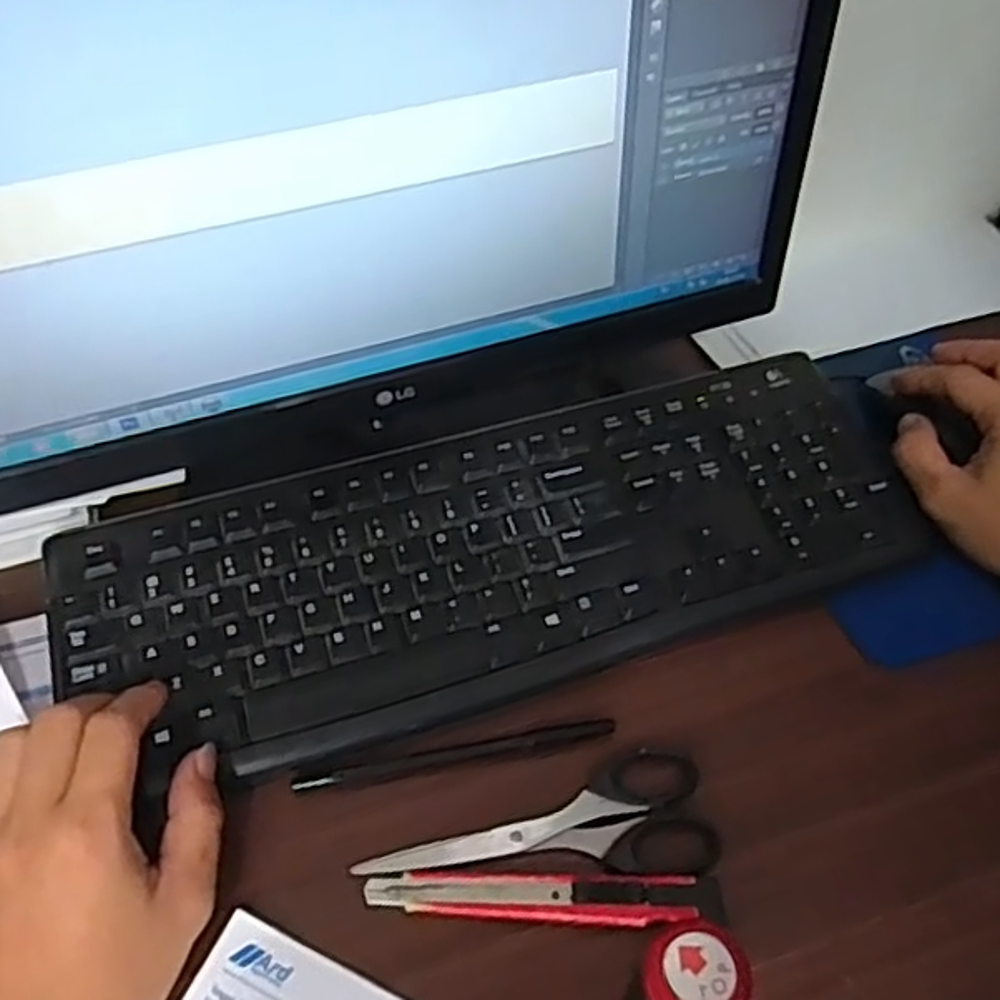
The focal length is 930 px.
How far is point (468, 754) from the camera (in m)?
0.425
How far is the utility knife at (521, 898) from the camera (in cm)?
38.5
